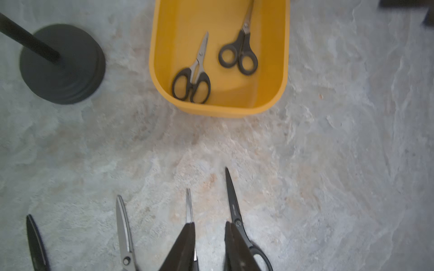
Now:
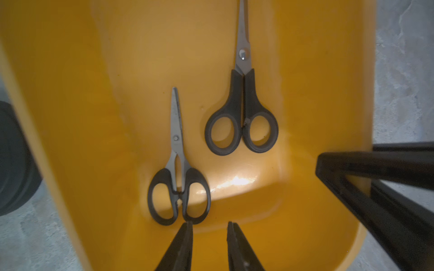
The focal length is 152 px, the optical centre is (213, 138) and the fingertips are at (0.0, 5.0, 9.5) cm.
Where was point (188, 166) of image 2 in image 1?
[202, 70]
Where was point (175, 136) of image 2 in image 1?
[200, 53]
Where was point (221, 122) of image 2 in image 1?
[228, 52]
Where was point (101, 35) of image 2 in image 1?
out of view
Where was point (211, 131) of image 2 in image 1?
[222, 53]
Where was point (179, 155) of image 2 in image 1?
[200, 63]
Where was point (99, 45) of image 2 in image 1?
out of view
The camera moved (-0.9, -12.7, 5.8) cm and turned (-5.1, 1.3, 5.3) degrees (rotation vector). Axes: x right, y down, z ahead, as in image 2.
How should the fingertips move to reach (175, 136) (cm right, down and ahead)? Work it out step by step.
Same point in image 1: (200, 53)
Lens distortion: small, but non-square pixels can throw off triangulation
Estimated depth ~ 14.2 cm
Right of the camera = (x - centre x) * depth / focal length = (175 - 213) * 14.2 / 152 = -3.6 cm
Down from the camera = (y - centre y) * depth / focal length = (136 - 138) * 14.2 / 152 = -0.2 cm
From the fingertips = (right, down, depth) - fingertips = (-3.6, -0.2, 14.2) - (0.0, 5.0, 9.5) = (-3.6, -5.2, 4.7) cm
Is that point where the fingertips would close? no
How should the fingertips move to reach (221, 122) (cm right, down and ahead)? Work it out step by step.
Same point in image 1: (228, 52)
Lens distortion: small
With the camera's turn undone = (228, 52) rotated by (5.1, -1.3, -5.3) degrees = (216, 32)
Disparity in y = 32 - 122 = -90 px
Pixels from centre = 32 - 138 = -106 px
Depth = (focal length * move down - pixels from centre * move ahead) / disparity = (152 * (-12.7) - (-106) * 5.8) / (-90) = (-1930.4 - (-614.8)) / (-90) = -1315.6 / (-90) = 14.6 cm
Right of the camera = (x - centre x) * depth / focal length = (221 - 213) * 14.6 / 152 = 0.8 cm
Down from the camera = (y - centre y) * depth / focal length = (122 - 138) * 14.6 / 152 = -1.5 cm
From the fingertips = (right, down, depth) - fingertips = (0.8, -1.5, 14.6) - (0.0, 5.0, 9.5) = (0.8, -6.5, 5.1) cm
Is that point where the fingertips would close? no
